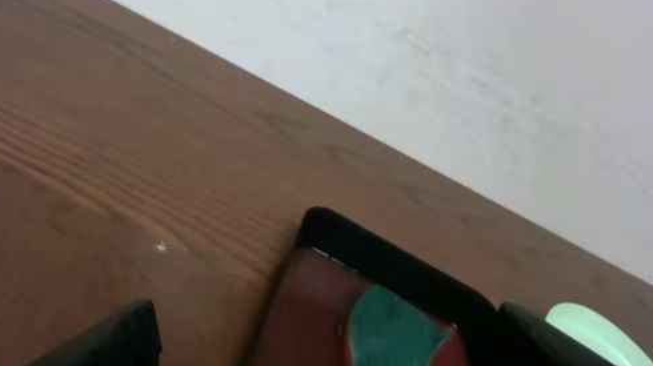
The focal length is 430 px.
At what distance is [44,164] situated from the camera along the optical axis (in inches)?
11.89

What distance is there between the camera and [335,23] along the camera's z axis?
54.2 centimetres

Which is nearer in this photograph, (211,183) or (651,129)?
(211,183)

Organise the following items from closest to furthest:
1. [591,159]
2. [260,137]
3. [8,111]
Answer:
[8,111] < [260,137] < [591,159]

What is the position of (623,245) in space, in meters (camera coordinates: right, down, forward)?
(0.489, 0.103, 0.711)

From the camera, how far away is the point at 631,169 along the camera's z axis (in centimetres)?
63.5

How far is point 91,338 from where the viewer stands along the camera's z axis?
73mm

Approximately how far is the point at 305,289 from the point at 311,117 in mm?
293

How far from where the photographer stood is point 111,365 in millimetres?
76

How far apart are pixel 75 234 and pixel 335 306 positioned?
0.19m

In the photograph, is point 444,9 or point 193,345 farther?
point 444,9

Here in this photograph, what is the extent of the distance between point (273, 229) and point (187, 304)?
111 millimetres

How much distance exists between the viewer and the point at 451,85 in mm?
578

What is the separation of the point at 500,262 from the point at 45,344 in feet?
1.55

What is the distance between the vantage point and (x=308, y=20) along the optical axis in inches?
21.36

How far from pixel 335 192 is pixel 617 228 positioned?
0.52 m

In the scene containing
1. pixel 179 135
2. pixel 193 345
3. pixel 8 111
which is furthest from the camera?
pixel 179 135

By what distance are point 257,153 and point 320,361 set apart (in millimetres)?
226

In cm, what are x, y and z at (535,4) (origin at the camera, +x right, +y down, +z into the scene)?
(25.4, -21.8, 51.8)

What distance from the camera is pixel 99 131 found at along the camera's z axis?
1.163 ft

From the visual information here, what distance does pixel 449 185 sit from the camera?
2.071 feet

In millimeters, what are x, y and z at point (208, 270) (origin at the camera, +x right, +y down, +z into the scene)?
(-83, 61, 304)

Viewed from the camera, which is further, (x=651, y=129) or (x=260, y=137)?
(x=651, y=129)
